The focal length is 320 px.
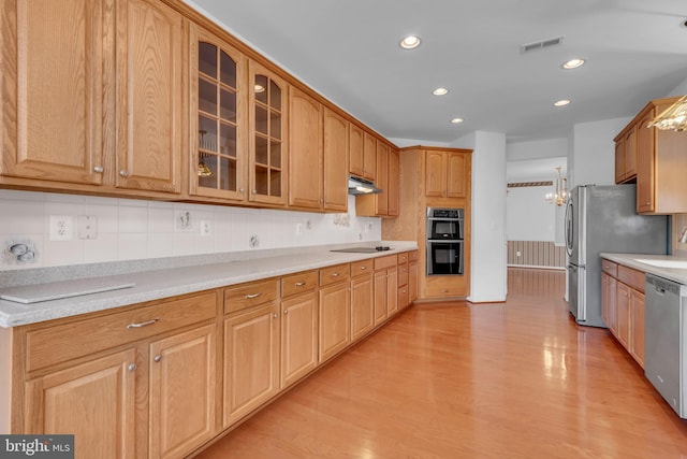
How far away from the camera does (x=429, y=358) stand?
9.27 feet

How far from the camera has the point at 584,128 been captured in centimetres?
432

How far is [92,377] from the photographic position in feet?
3.80

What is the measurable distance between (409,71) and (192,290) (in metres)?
2.63

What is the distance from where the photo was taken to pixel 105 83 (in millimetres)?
1424

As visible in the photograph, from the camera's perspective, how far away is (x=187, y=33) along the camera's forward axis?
1802 millimetres

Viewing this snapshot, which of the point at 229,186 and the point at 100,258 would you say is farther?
the point at 229,186

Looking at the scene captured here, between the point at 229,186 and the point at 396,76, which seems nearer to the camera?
the point at 229,186

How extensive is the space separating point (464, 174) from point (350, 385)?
12.0ft

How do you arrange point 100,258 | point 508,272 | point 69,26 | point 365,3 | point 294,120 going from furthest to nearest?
point 508,272 > point 294,120 > point 365,3 > point 100,258 > point 69,26

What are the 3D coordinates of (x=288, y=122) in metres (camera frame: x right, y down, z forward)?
(-0.45, -0.87, 2.59)

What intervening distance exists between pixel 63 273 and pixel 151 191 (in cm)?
54

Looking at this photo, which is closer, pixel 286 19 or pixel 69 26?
pixel 69 26

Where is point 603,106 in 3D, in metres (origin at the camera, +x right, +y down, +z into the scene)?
(3.06, -1.44, 3.76)

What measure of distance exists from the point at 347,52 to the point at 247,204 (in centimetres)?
150

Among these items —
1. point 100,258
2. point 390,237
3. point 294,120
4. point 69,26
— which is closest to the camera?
point 69,26

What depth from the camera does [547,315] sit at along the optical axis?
418cm

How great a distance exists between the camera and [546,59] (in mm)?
2711

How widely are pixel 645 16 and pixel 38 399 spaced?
378cm

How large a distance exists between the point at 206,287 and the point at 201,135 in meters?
0.92

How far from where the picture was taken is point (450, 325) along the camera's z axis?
377 cm

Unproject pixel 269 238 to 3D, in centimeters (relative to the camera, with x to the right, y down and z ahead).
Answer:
(-64, 8, 280)

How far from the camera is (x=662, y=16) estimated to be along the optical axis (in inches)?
84.5
